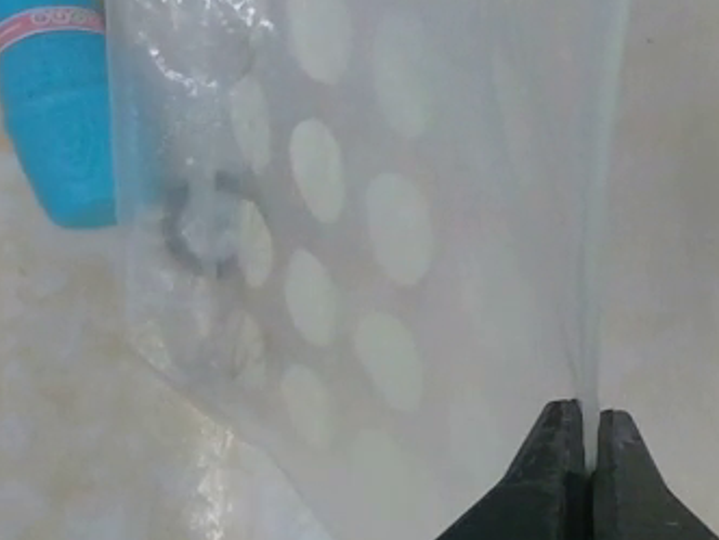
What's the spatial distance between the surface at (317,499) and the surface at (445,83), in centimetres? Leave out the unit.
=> 16.3
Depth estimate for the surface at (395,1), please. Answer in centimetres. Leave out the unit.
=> 36.2
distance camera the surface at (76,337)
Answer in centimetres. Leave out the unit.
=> 38.6
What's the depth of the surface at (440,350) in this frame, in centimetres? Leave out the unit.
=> 35.3
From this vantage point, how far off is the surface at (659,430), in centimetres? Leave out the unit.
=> 33.5
